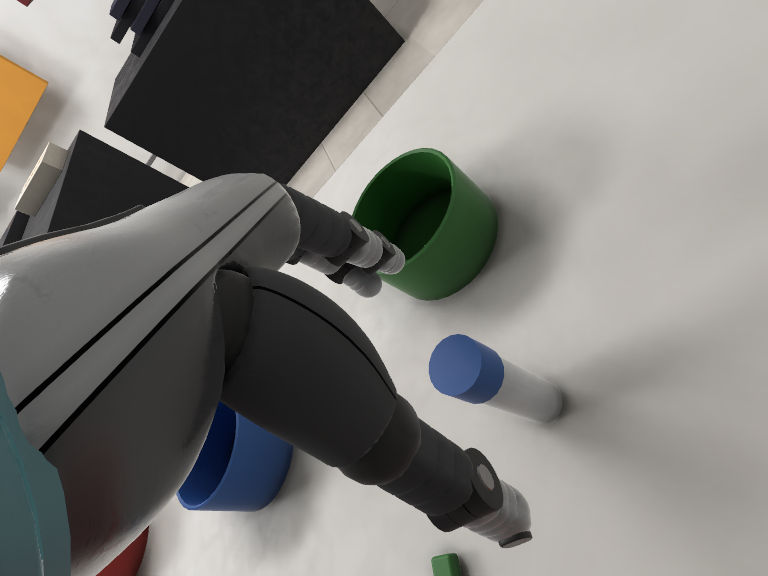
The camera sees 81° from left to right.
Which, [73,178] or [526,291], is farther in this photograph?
[73,178]

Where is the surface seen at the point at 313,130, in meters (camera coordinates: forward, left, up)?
(2.065, 0.326, 0.728)

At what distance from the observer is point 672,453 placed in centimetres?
18.8

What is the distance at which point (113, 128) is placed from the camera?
5.869 ft

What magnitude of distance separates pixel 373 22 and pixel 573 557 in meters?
2.046

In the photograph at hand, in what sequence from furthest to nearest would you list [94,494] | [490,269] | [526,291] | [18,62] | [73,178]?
[18,62], [73,178], [490,269], [526,291], [94,494]

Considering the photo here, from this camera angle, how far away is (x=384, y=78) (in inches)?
76.35

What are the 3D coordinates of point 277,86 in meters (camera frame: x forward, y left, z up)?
(1.885, 0.450, 0.851)

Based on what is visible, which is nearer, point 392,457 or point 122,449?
point 122,449

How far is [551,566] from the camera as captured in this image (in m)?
0.203

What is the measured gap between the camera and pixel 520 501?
0.427ft

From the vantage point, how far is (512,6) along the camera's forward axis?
0.363m

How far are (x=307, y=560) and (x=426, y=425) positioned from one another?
0.809 feet

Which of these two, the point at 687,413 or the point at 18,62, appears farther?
the point at 18,62

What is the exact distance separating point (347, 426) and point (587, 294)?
0.613 feet

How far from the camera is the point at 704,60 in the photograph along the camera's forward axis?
0.240 meters

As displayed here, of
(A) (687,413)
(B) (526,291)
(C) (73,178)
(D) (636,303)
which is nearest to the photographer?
(A) (687,413)

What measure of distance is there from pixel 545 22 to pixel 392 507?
1.162 ft

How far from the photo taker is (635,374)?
20.8 cm

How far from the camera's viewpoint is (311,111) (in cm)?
200.3

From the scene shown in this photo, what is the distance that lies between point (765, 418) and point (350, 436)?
0.175 metres

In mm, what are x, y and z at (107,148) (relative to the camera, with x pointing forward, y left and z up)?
(1365, 845, 426)

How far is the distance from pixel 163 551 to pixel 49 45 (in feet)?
10.944
